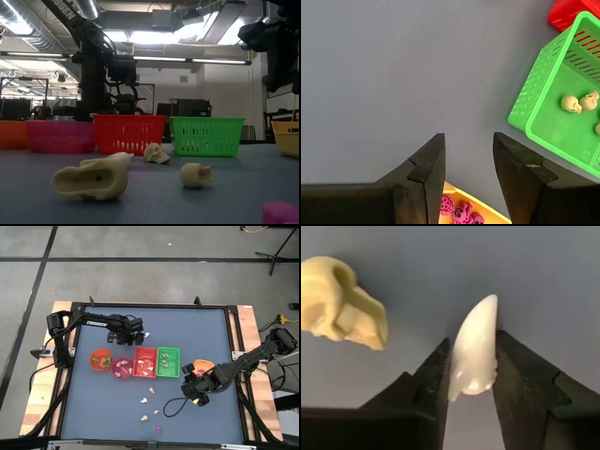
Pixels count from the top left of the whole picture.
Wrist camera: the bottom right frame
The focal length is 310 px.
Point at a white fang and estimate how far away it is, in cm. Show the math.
Location: (473, 348)
Edges: (471, 395), (481, 300)
Size in pixels = sqrt((481 - 471)^2 + (395 - 300)^2) = 96 px
Real size ≈ 3.2 cm
Depth = focal length * real size / size in pixels = 310 * 3.2 / 96 = 10.3 cm
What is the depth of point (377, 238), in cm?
9.6
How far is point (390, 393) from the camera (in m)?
0.064
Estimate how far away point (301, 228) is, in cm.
9.5
